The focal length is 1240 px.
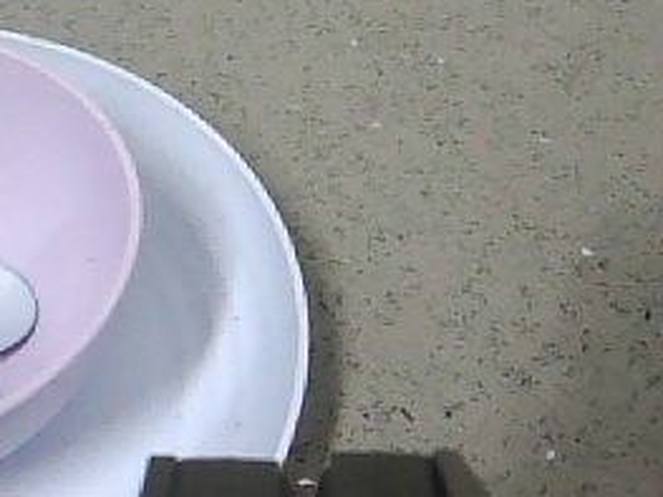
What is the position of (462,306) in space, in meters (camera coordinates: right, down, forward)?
(0.039, 0.017, 0.371)

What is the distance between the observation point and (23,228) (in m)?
0.342

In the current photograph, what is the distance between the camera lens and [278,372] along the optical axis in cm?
31.6

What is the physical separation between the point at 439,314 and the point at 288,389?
74 mm

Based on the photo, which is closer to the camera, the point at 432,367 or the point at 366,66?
the point at 432,367

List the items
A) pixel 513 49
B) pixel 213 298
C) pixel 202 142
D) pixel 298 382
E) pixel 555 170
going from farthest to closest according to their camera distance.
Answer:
pixel 513 49 → pixel 555 170 → pixel 202 142 → pixel 213 298 → pixel 298 382

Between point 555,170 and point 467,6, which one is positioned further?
point 467,6

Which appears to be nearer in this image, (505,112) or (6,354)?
(6,354)

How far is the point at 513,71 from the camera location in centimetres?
44.5

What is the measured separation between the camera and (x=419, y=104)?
0.428 meters

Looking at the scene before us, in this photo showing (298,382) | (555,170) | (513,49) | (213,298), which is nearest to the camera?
(298,382)

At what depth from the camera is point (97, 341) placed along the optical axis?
0.277 metres

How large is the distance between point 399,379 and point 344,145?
0.306 feet

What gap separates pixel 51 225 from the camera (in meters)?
0.336

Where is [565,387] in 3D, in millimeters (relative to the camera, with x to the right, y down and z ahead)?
(66, 39, 356)

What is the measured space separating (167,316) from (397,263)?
76mm

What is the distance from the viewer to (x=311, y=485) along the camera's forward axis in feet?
1.065

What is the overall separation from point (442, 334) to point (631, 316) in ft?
0.193

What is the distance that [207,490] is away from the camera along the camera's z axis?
0.101 metres

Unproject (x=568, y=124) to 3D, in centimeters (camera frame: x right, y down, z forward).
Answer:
(8.1, -4.3, 42.9)

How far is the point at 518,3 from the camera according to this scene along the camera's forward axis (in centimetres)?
47.2

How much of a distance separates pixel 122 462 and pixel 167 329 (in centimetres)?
4.1
